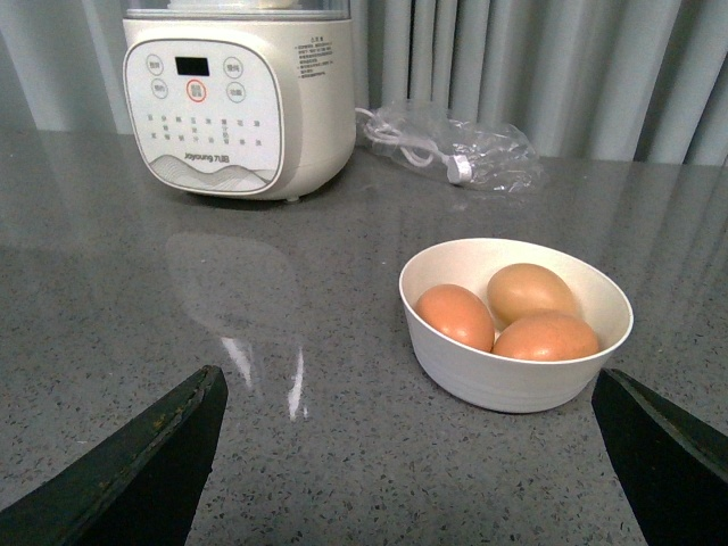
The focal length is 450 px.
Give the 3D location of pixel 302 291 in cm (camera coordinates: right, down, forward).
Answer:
(-4.5, 0.9, 32.4)

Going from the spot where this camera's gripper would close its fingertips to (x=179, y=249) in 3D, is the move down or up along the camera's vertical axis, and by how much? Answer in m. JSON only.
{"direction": "up", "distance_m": 0.047}

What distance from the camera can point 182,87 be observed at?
1.256 feet

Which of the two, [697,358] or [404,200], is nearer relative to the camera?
[697,358]

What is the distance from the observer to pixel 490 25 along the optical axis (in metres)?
0.556

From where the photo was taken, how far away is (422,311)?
241 millimetres

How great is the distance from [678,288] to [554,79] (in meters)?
0.369

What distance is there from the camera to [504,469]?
201 mm

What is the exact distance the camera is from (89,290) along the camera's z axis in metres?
0.323

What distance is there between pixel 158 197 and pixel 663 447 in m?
0.496

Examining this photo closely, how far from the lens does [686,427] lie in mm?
77

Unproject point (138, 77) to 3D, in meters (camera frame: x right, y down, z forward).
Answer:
(-0.197, -0.175, 0.390)

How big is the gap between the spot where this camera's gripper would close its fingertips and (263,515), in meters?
0.120

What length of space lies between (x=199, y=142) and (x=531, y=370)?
0.344 metres

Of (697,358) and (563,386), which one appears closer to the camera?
(563,386)

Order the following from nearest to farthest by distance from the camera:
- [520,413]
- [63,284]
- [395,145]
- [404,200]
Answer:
[520,413] < [63,284] < [404,200] < [395,145]

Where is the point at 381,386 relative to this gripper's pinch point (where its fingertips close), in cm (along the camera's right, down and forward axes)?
(0.1, 3.5, 14.4)

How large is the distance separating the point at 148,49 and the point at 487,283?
0.335m

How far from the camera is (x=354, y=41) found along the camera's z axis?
586mm

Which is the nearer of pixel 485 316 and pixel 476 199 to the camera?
pixel 485 316

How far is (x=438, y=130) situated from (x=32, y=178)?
484mm

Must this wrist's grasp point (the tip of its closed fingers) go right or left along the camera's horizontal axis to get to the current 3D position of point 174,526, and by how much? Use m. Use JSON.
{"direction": "left", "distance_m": 0.042}

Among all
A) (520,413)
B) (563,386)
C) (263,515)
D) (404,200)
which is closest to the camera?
(263,515)

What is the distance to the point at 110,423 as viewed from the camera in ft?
0.724

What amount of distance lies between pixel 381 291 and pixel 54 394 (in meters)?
0.204

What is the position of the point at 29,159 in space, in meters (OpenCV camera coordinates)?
(-0.446, -0.158, 0.595)

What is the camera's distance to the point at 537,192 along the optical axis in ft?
1.645
